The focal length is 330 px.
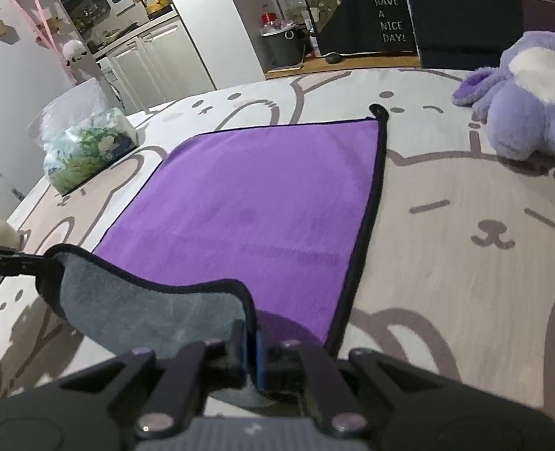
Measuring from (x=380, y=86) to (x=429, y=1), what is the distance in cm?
64.5

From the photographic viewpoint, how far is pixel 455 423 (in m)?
0.049

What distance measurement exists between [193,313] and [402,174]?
0.205m

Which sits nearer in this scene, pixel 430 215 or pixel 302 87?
pixel 430 215

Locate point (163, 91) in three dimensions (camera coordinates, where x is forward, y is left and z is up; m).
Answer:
(2.420, 0.914, 1.124)

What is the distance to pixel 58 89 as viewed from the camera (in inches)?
35.26

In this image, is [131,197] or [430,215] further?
[131,197]

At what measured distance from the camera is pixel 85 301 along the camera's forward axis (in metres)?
0.228

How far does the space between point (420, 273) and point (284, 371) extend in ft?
0.482

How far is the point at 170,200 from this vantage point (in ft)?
1.120

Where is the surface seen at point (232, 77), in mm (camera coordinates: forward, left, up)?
(2111, 295, 1043)

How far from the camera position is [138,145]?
515 mm

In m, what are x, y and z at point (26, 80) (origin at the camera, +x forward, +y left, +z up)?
(0.777, 0.829, 0.521)

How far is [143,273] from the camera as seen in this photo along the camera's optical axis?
273mm

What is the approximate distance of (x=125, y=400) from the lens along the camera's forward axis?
0.060m

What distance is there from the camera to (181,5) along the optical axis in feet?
5.705

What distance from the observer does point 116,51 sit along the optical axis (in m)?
2.170

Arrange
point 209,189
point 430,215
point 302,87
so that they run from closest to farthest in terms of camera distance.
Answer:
point 430,215 < point 209,189 < point 302,87

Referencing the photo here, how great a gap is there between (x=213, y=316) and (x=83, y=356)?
6.43 inches

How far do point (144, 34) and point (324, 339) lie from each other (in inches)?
101.40

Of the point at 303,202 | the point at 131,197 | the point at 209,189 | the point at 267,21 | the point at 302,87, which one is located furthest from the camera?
the point at 267,21

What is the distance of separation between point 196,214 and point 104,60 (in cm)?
279.3

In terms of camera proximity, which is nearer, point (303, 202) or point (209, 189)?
point (303, 202)
